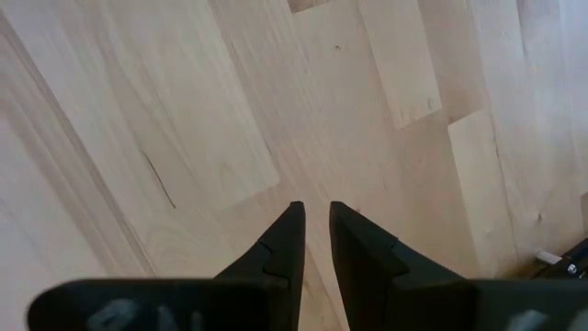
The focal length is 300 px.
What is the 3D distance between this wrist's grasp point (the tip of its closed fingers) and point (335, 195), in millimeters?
107

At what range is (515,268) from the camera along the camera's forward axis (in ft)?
0.95

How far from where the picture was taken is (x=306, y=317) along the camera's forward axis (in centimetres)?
22.4

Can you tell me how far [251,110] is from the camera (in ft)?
0.61

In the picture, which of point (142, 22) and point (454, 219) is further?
point (454, 219)

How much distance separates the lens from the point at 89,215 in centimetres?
16.7

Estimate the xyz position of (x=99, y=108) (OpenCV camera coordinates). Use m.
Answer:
(-0.105, -0.031, 0.160)

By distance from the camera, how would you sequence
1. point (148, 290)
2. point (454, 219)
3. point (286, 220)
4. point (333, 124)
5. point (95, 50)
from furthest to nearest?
1. point (454, 219)
2. point (333, 124)
3. point (95, 50)
4. point (286, 220)
5. point (148, 290)

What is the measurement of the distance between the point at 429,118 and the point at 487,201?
103 millimetres

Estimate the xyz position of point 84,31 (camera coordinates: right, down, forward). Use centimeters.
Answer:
(-10.8, -7.0, 15.2)

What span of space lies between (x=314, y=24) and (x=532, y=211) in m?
0.27

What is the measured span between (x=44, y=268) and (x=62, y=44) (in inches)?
4.80

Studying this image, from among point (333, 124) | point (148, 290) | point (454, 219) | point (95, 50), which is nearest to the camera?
point (148, 290)

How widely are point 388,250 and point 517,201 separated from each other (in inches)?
11.05

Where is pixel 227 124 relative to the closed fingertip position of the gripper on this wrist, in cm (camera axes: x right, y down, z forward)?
(-5.1, -4.4, 7.4)

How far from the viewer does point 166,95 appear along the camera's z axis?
0.556ft

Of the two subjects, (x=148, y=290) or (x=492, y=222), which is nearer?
(x=148, y=290)

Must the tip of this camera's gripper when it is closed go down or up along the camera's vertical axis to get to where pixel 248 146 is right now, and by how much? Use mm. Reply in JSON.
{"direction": "up", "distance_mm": 31}

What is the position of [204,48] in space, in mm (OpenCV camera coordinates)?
(-52, -68, 172)

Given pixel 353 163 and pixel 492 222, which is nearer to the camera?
pixel 353 163

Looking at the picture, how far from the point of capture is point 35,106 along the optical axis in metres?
0.15

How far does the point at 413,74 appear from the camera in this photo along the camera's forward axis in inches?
8.61

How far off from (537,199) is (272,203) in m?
0.26

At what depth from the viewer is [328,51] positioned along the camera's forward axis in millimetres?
195

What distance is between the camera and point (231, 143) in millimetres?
185

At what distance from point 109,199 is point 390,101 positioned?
0.19m

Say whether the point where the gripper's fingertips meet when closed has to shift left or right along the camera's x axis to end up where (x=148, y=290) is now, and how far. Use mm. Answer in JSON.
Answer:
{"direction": "left", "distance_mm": 27}
